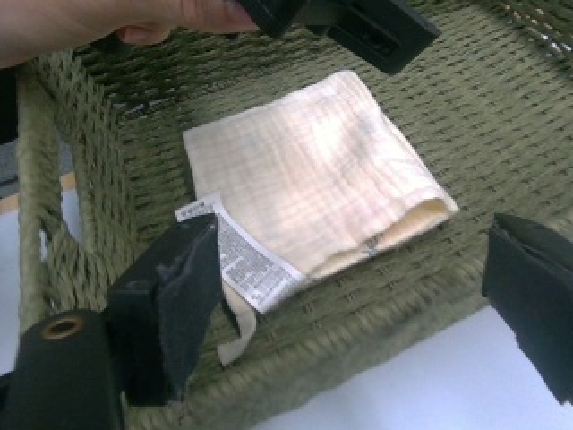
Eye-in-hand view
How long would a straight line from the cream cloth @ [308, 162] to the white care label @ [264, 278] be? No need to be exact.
I'd say 9 cm.

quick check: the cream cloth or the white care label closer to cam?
The white care label, it seems.

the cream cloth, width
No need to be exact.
Just about 13 cm.

